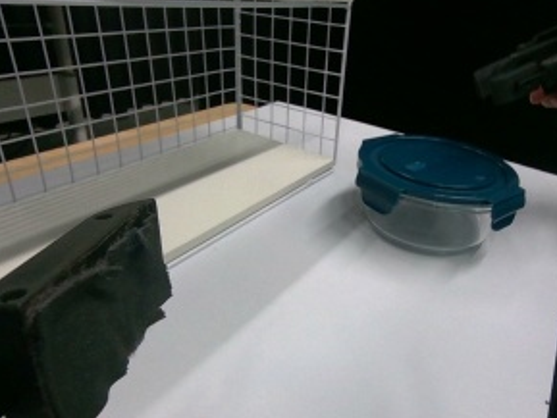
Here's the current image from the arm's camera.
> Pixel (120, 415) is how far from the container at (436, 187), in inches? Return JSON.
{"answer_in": 10.2}
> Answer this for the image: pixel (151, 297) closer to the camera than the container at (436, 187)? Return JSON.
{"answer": true}
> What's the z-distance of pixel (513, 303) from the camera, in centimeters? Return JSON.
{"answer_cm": 30.2}
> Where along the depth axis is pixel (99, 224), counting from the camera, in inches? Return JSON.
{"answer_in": 3.1}
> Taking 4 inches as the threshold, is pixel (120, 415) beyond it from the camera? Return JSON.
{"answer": true}
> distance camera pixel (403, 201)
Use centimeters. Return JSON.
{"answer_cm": 32.2}
